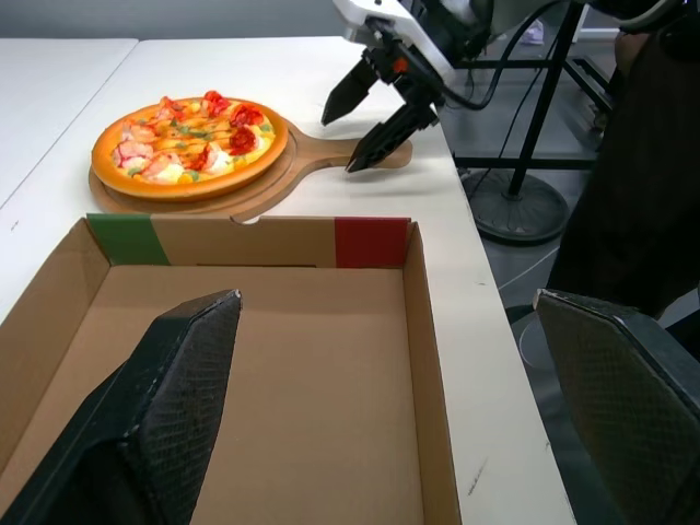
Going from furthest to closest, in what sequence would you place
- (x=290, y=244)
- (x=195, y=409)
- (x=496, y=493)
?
(x=290, y=244), (x=496, y=493), (x=195, y=409)

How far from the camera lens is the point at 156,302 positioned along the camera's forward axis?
0.284 metres

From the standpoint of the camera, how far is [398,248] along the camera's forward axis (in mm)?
289

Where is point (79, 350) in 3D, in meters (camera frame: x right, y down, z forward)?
(-0.167, 0.053, 0.260)

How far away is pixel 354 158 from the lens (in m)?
0.368

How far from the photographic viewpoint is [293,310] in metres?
0.282

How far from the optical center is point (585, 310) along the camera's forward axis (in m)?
0.082

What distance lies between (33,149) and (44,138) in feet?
0.068

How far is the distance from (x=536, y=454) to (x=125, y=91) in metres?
0.546

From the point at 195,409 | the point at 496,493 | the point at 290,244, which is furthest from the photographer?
the point at 290,244

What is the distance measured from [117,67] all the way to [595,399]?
0.646m

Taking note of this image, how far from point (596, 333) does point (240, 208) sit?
29.0cm

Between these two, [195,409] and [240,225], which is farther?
[240,225]

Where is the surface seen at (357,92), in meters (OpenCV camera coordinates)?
(0.004, -0.158, 0.395)

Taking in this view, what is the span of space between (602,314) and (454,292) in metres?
0.215

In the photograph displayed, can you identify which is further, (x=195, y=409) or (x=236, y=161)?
(x=236, y=161)

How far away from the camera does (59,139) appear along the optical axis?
42.0 cm

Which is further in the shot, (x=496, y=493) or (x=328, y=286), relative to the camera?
(x=328, y=286)

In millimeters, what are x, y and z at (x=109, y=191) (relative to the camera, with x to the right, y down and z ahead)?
(-197, -58, 346)

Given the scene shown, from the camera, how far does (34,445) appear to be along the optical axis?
0.221 metres

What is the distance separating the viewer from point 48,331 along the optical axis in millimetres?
245

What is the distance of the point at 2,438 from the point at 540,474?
10.59 inches

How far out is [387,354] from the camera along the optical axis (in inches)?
10.27
